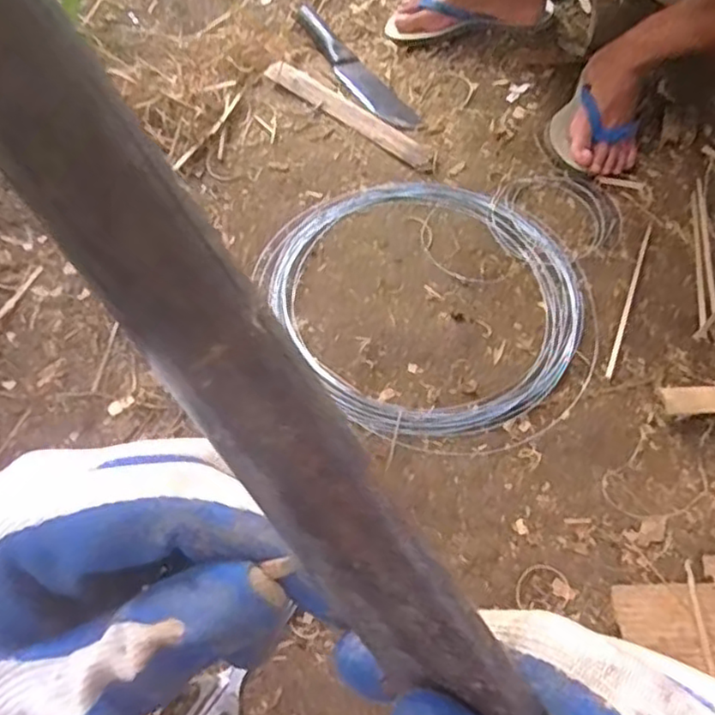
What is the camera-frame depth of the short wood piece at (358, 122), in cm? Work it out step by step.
Edges: (269, 66), (432, 164)
Real size across the line of sight: about 28.2 cm
Apparent size = sqrt((432 - 269)^2 + (164 - 66)^2) = 190 px
Focal length: about 680 px
Distance from the camera = focal length * real size / apparent size = 680 * 28.2 / 190 = 100.9 cm
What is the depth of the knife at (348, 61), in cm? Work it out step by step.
Edges: (295, 13), (412, 130)
Real size across the line of sight: about 25.9 cm
Apparent size = sqrt((412 - 295)^2 + (130 - 13)^2) = 165 px
Distance from the camera = focal length * real size / apparent size = 680 * 25.9 / 165 = 106.7 cm
